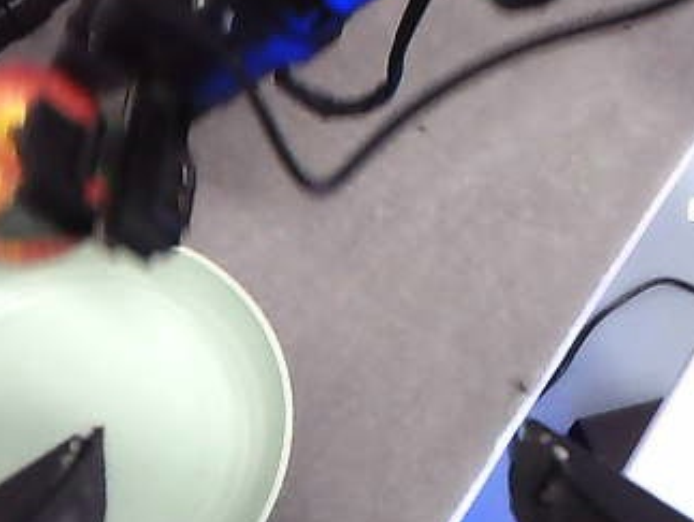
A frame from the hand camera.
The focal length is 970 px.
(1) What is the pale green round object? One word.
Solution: Bowl
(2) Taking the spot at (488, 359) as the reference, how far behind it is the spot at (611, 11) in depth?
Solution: 5.2 inches
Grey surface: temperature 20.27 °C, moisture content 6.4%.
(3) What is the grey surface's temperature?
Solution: The grey surface's temperature is 20.27 °C.
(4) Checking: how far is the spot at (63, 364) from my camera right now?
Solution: 18.2 inches
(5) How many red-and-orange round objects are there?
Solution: There is one red-and-orange round object.
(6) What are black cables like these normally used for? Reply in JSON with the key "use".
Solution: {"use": "carrying power or data"}
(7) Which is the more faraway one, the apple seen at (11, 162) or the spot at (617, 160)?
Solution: the spot at (617, 160)
